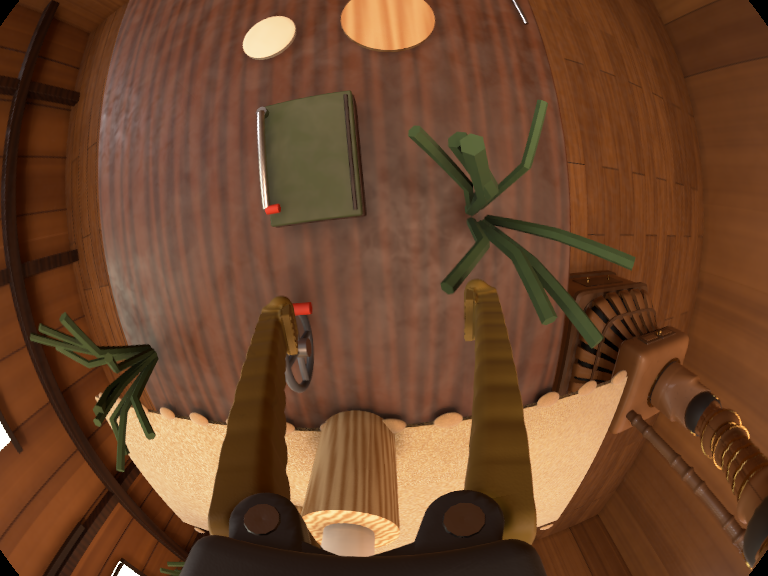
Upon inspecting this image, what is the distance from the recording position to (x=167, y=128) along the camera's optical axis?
0.361 metres

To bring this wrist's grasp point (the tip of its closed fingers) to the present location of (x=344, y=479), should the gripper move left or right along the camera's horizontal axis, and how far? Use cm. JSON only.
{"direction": "left", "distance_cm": 5.2}

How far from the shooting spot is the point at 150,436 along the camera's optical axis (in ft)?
0.970

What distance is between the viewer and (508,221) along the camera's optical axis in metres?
0.332

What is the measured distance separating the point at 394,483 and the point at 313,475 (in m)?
0.129

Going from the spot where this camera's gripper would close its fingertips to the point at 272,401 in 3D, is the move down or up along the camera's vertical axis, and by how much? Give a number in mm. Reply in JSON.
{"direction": "down", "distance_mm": 29}

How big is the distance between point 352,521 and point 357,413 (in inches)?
8.49

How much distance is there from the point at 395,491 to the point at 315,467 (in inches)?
5.28

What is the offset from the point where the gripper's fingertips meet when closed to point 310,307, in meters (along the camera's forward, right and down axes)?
(0.111, -0.088, 0.006)

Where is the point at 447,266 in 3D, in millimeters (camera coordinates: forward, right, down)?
(437, 101, -34)

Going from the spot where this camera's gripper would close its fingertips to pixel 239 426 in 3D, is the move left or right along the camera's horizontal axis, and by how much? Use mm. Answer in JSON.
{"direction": "left", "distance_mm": 47}

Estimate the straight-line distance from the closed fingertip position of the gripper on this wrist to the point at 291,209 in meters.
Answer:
0.203

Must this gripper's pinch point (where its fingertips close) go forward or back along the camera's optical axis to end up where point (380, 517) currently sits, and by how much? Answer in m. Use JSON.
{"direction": "forward", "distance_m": 0.052}

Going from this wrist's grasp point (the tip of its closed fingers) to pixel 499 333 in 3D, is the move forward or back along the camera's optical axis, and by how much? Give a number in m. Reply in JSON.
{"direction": "back", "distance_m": 0.096}

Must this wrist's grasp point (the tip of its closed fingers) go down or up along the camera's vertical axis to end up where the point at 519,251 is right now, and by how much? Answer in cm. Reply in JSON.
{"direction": "up", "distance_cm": 5.8}

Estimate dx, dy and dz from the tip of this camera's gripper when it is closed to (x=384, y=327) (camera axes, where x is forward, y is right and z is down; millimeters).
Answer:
(230, 5, 47)

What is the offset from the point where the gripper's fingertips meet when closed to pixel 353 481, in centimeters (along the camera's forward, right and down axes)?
(9.9, -3.9, 25.7)

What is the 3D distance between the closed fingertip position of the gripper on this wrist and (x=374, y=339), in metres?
0.246

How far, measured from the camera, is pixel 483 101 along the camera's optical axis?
1.199ft

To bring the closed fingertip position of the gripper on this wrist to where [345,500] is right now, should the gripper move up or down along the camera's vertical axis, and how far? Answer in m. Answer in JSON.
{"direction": "down", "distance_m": 0.266}
